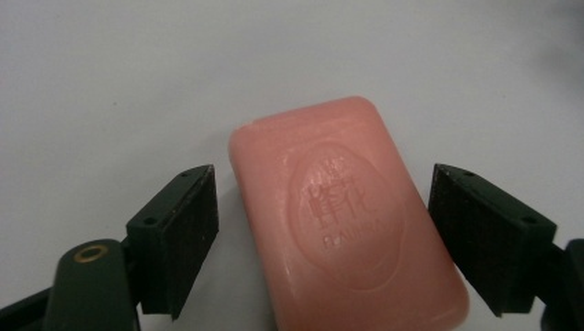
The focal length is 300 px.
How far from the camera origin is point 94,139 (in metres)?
0.12

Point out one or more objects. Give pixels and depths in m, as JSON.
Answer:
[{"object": "pink soap bar", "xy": [349, 213], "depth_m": 0.084}]

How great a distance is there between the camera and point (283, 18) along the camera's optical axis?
150mm

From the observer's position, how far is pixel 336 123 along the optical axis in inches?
3.81

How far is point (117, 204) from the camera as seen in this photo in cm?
11.0

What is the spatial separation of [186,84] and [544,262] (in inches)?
5.25

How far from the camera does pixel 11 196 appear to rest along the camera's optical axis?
0.355 feet

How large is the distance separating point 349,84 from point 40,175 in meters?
0.13

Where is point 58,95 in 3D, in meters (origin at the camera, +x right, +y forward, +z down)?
(-0.099, 0.125, -0.029)

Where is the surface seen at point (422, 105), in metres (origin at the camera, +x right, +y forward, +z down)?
(0.059, 0.136, -0.028)

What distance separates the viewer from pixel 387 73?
0.464 ft

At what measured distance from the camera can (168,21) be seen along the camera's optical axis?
0.473 ft

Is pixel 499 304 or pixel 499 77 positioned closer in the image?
pixel 499 304

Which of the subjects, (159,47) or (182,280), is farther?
(159,47)

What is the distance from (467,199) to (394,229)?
20mm

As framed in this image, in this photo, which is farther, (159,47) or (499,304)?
(159,47)

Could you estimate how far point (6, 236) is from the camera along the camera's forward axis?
0.338 ft
